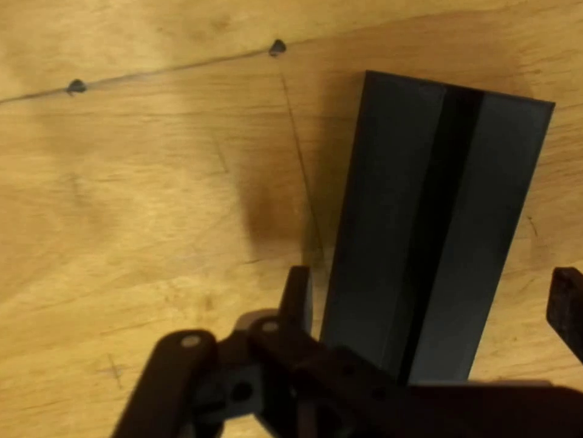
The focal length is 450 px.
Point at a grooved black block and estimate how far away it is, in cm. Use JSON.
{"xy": [450, 139], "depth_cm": 14.7}
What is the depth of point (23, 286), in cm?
17.4
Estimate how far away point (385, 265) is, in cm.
16.1
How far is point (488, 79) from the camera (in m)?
0.161
